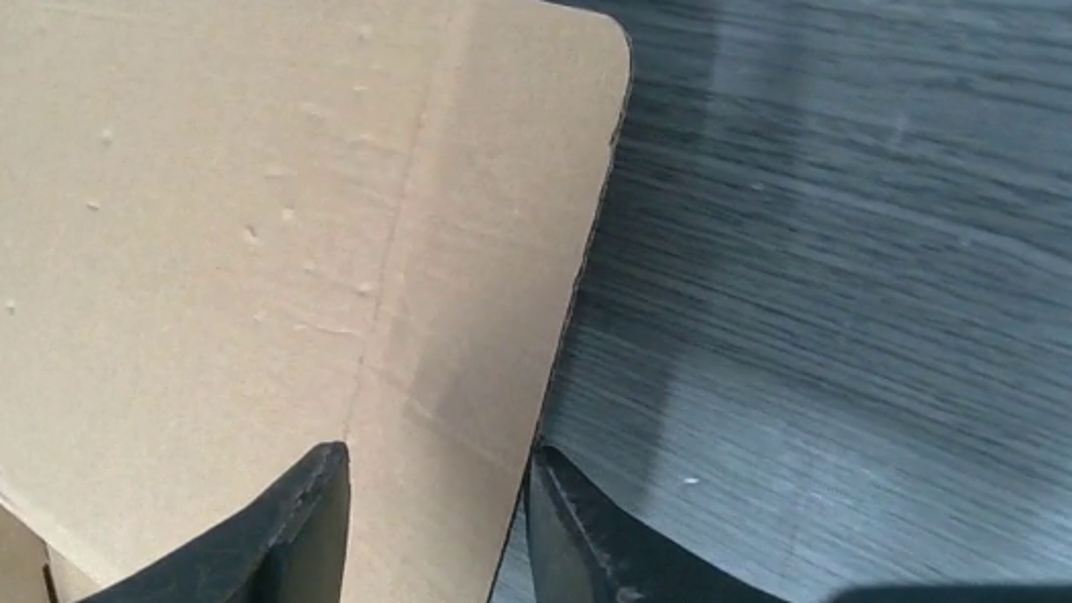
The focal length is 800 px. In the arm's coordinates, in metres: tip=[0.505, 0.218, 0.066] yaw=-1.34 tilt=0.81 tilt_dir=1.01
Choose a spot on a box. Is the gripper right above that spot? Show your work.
Box: pixel (204, 186)
Spot straight below the gripper: (494, 415)
Error right in the image ≈ -0.094 m
Error up in the image ≈ 0.040 m
Image right, in the arm's axes = (cos(yaw), sin(yaw)) = (cos(-1.34), sin(-1.34)) = (0.229, -0.973)
Image up, in the arm's axes = (-sin(yaw), cos(yaw)) = (0.973, 0.229)
Move = error right * image right + error up * image up = -0.094 * (0.229, -0.973) + 0.040 * (0.973, 0.229) = (0.017, 0.101) m
Goal = tip + move = (0.505, 0.218) + (0.017, 0.101) = (0.522, 0.319) m
Length of the move = sqrt(0.017^2 + 0.101^2) = 0.102 m
Lined up (within 0.02 m)? 0.102 >= 0.02, so no
